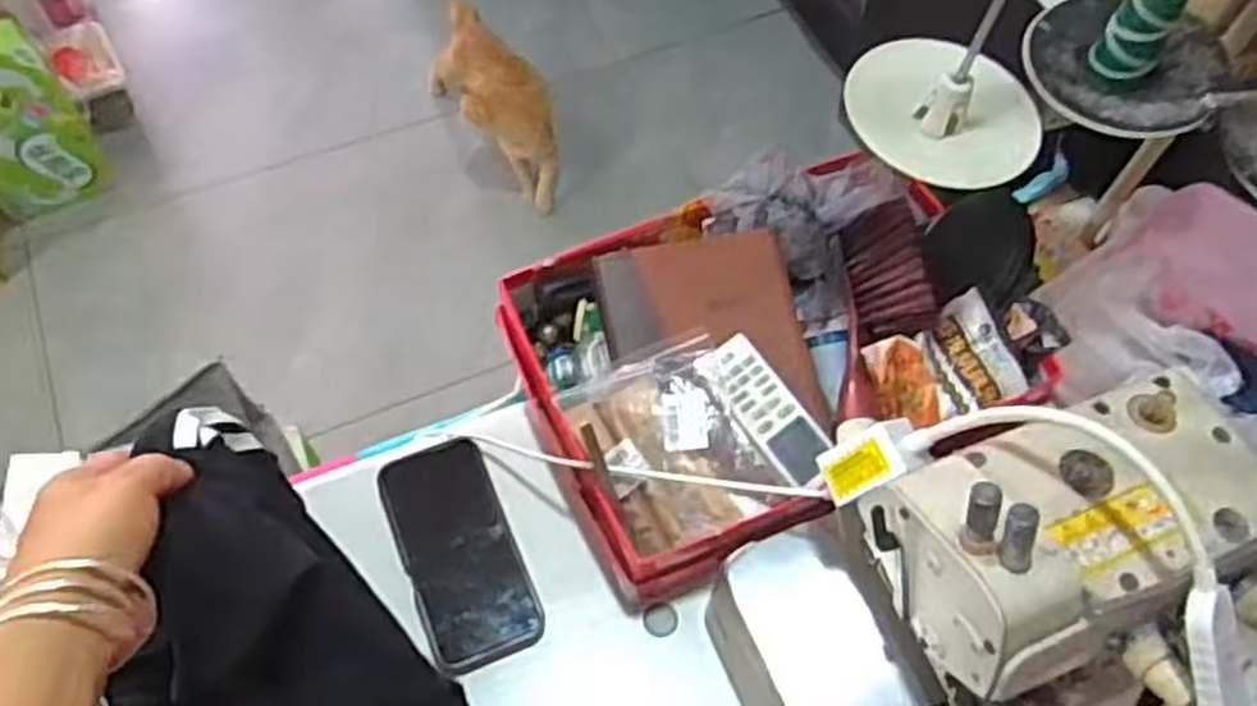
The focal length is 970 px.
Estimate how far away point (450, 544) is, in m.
0.71
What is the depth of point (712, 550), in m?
0.71
